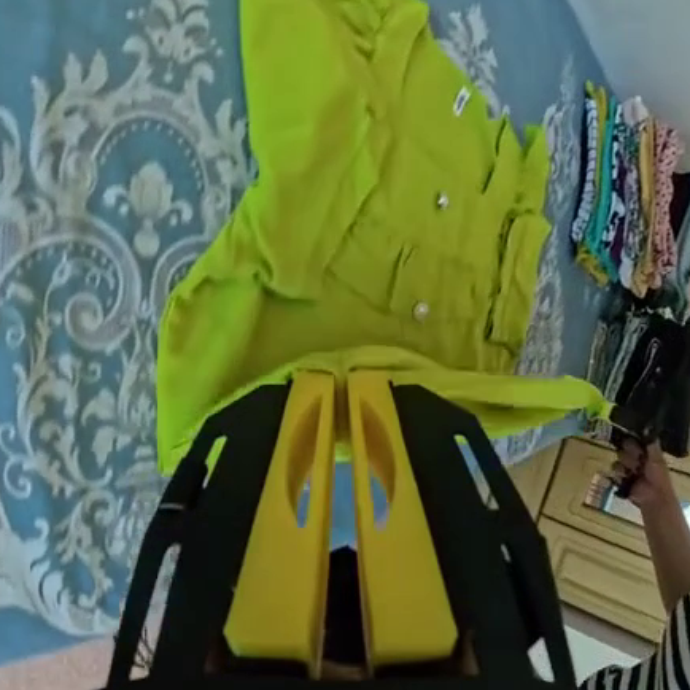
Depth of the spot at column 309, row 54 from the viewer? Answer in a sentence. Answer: Seen from the camera, the spot at column 309, row 54 lies at a depth of 34.3cm.
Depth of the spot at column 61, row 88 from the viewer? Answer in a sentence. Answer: Seen from the camera, the spot at column 61, row 88 lies at a depth of 24.1cm.
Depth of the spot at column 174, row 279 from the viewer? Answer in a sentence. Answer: Seen from the camera, the spot at column 174, row 279 lies at a depth of 34.1cm.
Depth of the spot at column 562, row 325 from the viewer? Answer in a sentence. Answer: Seen from the camera, the spot at column 562, row 325 lies at a depth of 110.1cm.
